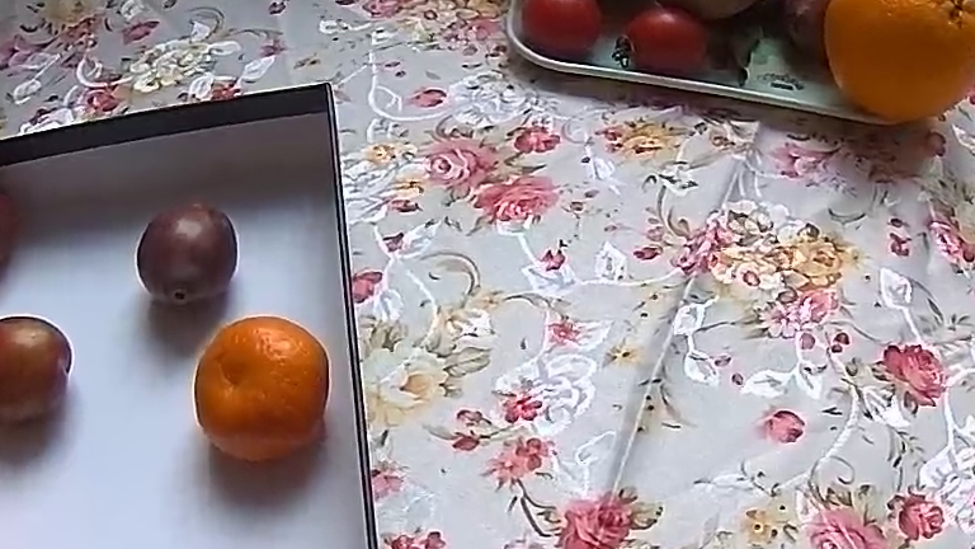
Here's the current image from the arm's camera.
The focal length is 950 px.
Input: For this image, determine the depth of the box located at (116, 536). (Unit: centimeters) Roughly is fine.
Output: 28 centimeters
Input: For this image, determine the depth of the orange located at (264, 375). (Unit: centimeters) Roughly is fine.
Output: 27 centimeters
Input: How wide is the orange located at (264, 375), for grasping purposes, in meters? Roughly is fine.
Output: 0.04 meters
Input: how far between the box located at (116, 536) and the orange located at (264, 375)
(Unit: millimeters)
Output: 70 millimeters
